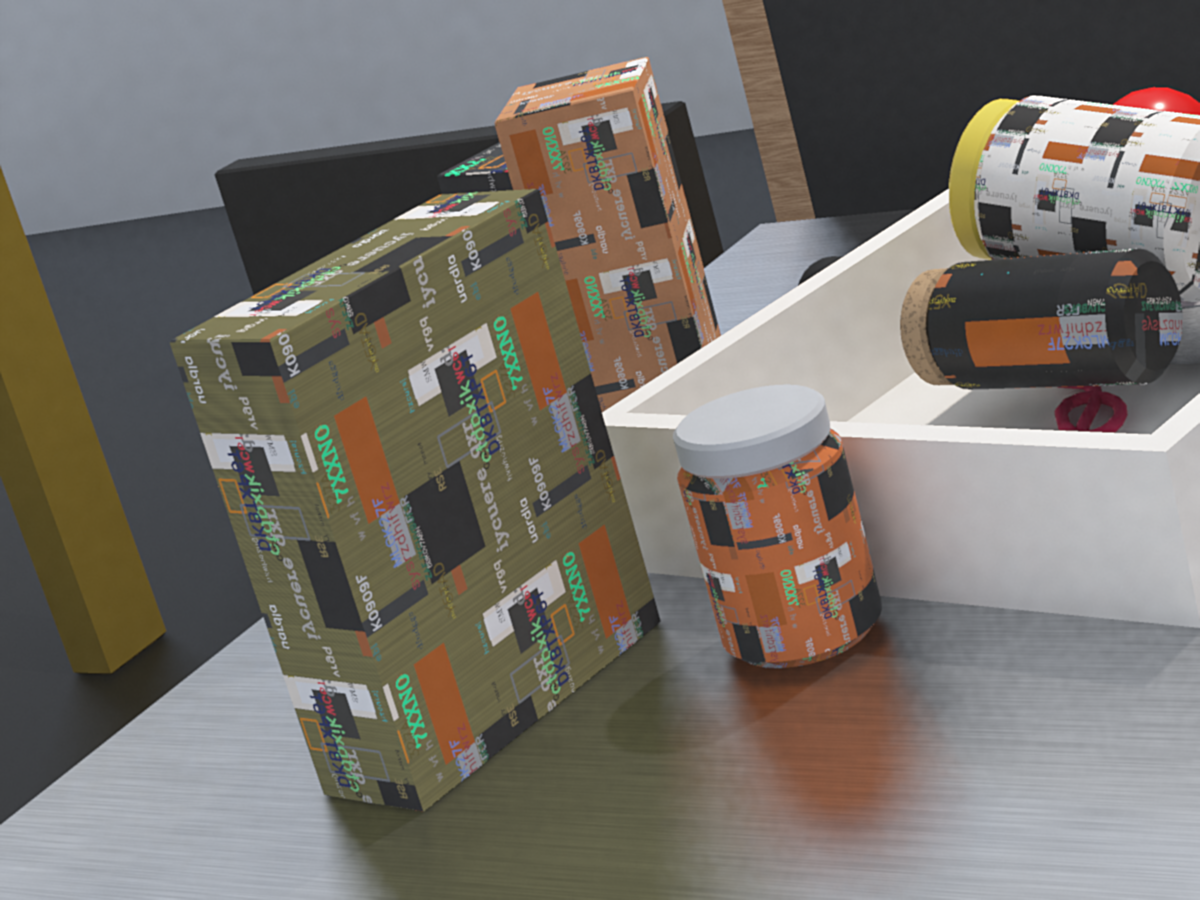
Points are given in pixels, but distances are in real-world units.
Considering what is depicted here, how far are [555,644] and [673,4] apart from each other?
372.4 cm

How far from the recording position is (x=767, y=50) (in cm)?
259.5

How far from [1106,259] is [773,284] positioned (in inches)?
16.74

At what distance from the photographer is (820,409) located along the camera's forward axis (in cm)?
99.6

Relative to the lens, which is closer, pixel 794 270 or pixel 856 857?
pixel 856 857

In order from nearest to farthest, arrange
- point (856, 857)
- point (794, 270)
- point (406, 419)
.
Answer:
point (856, 857) < point (406, 419) < point (794, 270)

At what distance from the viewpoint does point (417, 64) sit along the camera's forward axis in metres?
4.939

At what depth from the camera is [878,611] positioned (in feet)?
3.364

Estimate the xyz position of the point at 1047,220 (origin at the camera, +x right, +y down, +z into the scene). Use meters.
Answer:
(0.210, -0.108, 1.162)

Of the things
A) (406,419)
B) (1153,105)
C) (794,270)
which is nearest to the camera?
(406,419)

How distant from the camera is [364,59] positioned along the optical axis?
4.987 m

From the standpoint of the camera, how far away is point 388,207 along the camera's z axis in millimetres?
3403

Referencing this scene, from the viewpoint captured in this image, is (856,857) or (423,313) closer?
(856,857)

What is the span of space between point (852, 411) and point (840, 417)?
10 mm

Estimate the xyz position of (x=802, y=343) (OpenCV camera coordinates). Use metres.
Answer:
(0.100, -0.053, 1.227)

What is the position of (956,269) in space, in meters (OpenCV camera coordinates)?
(0.168, -0.085, 1.170)

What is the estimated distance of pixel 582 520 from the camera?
3.448 ft

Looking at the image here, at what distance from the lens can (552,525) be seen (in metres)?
1.036

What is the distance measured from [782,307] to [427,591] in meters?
0.312

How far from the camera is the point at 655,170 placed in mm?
1202

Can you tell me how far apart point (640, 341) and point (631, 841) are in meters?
0.372

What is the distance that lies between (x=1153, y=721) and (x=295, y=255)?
8.954 feet

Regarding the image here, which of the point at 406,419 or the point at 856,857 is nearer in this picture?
the point at 856,857
